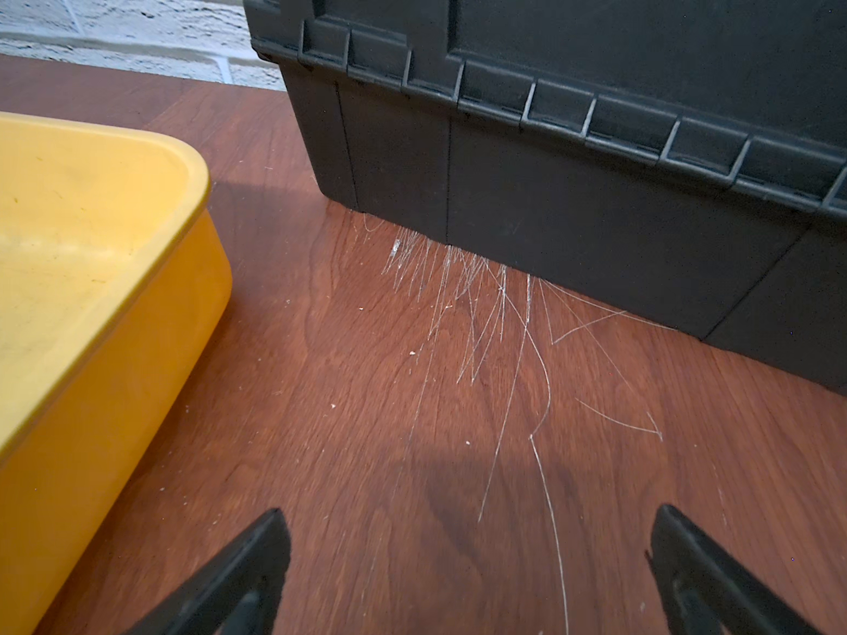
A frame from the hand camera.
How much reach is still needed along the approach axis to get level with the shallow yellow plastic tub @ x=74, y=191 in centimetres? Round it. Around 14 cm forward.
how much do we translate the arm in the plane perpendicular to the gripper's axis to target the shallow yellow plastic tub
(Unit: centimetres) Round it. You'd go 22 cm to the left and 6 cm up.
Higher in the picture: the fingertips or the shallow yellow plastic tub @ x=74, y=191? The shallow yellow plastic tub @ x=74, y=191 is higher in the picture.
